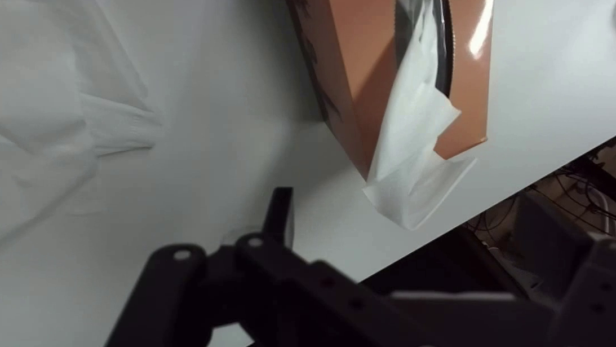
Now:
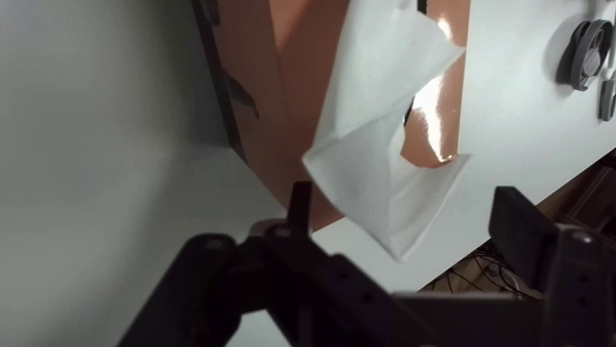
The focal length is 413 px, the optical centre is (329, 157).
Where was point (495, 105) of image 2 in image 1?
[552, 66]
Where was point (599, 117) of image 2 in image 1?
out of view
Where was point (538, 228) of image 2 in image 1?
on the gripper
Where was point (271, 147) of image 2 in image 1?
[350, 141]
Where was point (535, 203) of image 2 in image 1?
[598, 143]
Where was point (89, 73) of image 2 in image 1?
[235, 86]
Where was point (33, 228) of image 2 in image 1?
[207, 178]
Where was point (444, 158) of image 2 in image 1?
[472, 143]
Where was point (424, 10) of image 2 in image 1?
[450, 62]
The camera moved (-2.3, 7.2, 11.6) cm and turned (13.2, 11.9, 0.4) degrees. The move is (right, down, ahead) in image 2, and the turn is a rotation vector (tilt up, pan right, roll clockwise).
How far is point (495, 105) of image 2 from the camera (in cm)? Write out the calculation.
Same point in image 1: (552, 66)
Lens distortion: small
Without the rotation = (552, 66) rotated by (-13.2, -11.9, -0.4) degrees = (447, 165)
Shift in y = 165 - 105 = 60 px
Pixels from centre = 165 - 157 = 8 px
Depth = (focal length * move down - pixels from centre * move ahead) / shift = (413 * 7.2 - 8 * 11.6) / 60 = (2973.6 - 92.8) / 60 = 2880.8 / 60 = 48.0 cm
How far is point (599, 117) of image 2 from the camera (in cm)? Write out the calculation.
Same point in image 1: out of view, so can't triangulate
Depth by eye ≈ 64.1 cm
